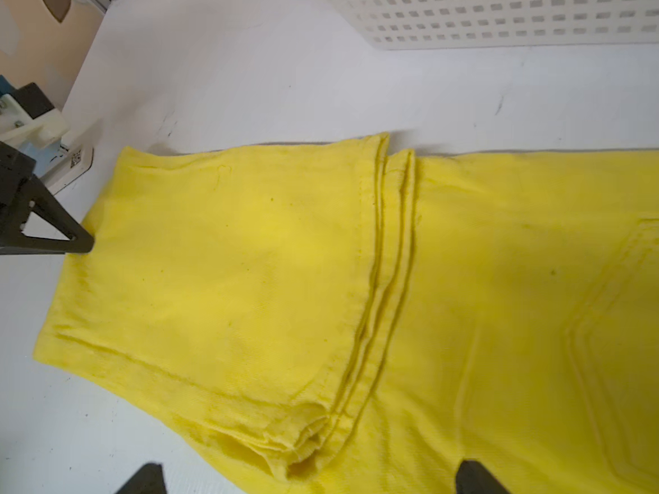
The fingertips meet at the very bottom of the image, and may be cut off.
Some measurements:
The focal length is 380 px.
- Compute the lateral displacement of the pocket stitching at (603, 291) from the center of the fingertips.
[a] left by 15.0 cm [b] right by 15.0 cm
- b
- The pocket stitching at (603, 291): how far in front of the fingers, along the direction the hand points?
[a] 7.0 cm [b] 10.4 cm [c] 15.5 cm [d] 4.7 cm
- b
